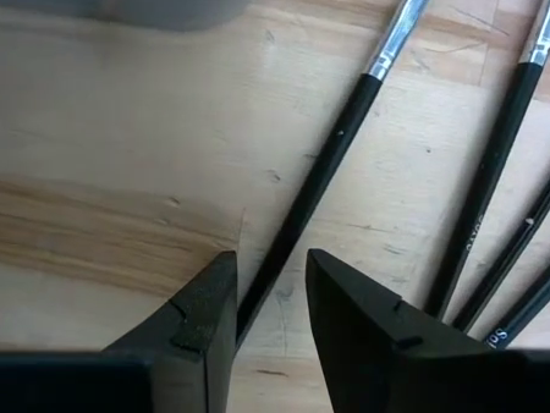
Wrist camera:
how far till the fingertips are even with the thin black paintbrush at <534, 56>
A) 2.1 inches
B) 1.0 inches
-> B
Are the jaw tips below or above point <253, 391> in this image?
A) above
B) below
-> A
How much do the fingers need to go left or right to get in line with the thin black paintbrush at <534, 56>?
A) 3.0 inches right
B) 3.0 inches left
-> A
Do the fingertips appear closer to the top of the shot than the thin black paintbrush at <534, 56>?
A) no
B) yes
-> A
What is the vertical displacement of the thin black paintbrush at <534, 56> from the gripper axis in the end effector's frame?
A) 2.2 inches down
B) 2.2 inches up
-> B
